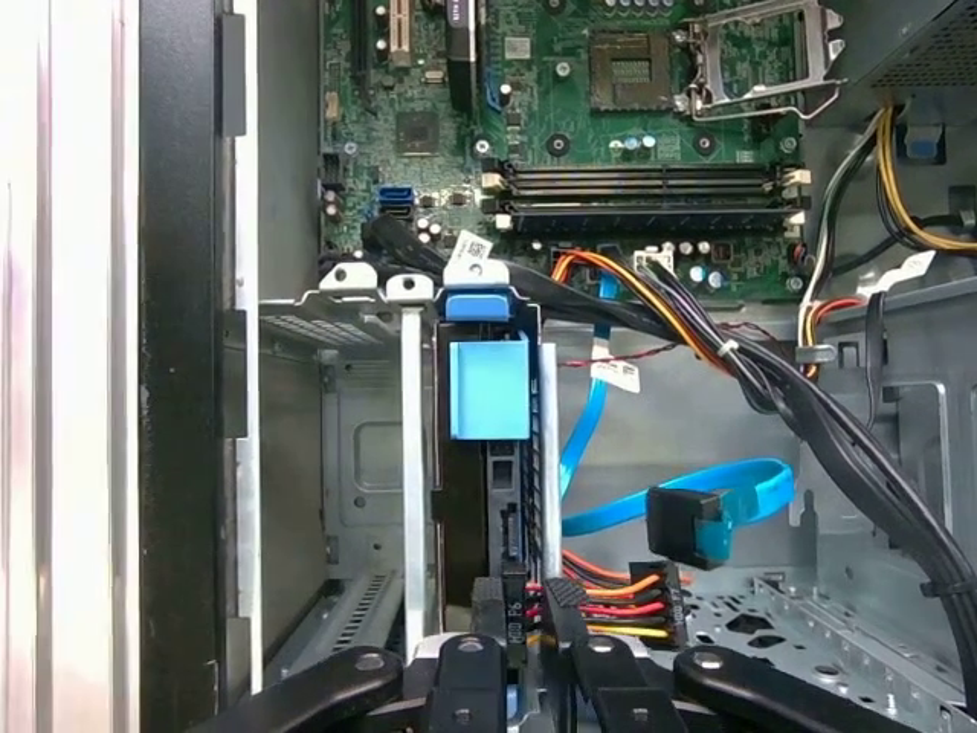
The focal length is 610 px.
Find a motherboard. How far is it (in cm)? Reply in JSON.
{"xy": [527, 122], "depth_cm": 30.7}
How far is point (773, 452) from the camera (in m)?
0.320
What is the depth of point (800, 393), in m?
0.229
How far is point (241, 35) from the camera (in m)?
0.153
